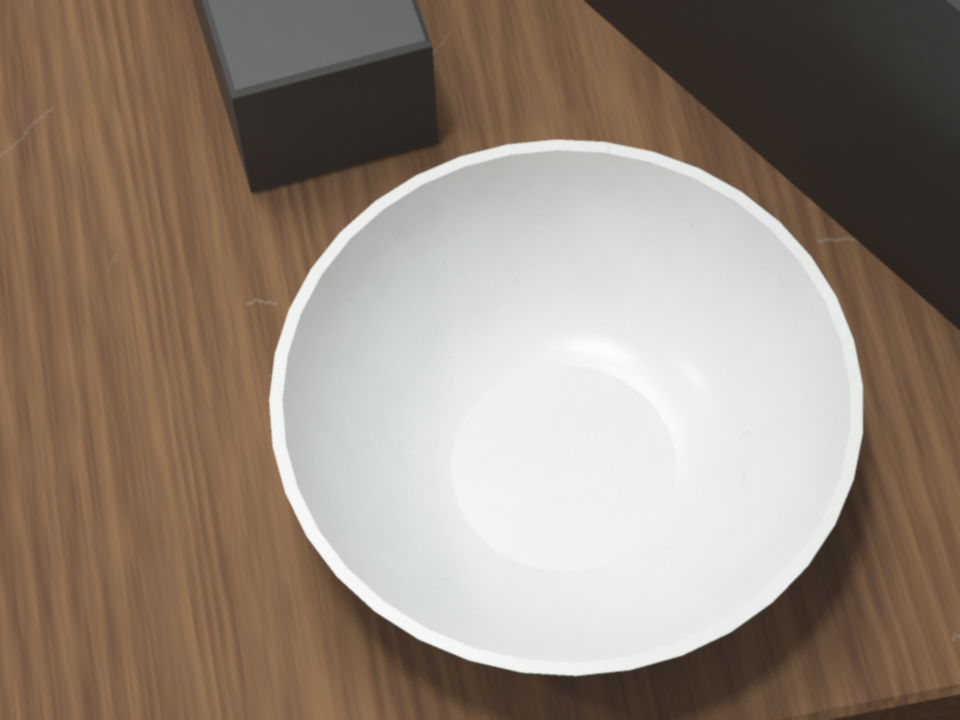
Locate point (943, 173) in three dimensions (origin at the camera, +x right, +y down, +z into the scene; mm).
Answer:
(113, -46, 600)

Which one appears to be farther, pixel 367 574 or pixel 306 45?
pixel 306 45

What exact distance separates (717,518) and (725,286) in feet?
0.195

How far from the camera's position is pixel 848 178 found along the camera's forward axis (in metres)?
0.641

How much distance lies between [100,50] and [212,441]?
127mm

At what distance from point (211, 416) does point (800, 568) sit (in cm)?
16.5

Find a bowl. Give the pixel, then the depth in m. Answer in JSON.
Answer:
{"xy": [566, 407], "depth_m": 0.634}

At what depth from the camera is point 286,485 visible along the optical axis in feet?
1.901

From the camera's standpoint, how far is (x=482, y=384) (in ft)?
2.092

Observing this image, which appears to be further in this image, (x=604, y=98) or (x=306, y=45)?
(x=604, y=98)

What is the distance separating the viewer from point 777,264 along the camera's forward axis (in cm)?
61.1

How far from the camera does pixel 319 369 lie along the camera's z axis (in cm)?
60.9

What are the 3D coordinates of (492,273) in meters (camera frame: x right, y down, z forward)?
(0.003, -0.022, 0.637)

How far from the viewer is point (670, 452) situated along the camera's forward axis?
2.061 feet

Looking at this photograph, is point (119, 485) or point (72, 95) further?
point (72, 95)

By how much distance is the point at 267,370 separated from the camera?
0.645 metres

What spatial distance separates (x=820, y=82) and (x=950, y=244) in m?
0.053

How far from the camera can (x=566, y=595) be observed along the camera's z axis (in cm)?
61.0
